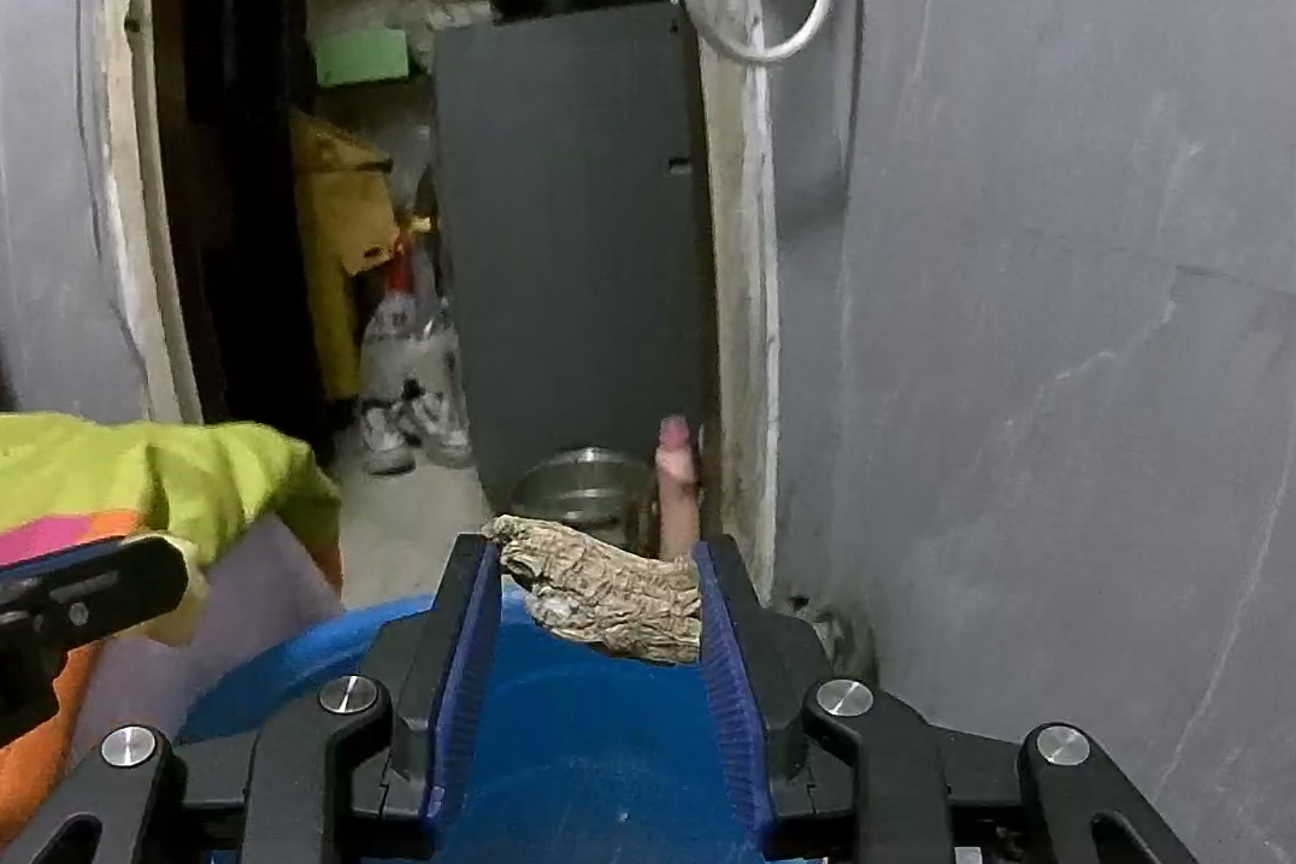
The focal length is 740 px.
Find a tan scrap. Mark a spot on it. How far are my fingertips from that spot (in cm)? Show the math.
Where the fingertips would meet: at (589, 567), depth: about 12.9 cm
Tan scrap: at (601, 595), depth: about 11.8 cm
Forward = object depth - fingertip depth = 11.8 - 12.9 = -1.1 cm
Right of the fingertips: about 0.2 cm
Down from the fingertips: about 0.2 cm
Straight-line distance = sqrt(forward^2 + right^2 + down^2) = sqrt((-1.1)^2 + 0.2^2 + 0.2^2) = 1.1 cm
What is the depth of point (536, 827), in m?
0.394
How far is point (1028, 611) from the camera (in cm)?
50.8
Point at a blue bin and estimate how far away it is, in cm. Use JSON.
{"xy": [594, 797], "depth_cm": 38.6}
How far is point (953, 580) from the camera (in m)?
0.628
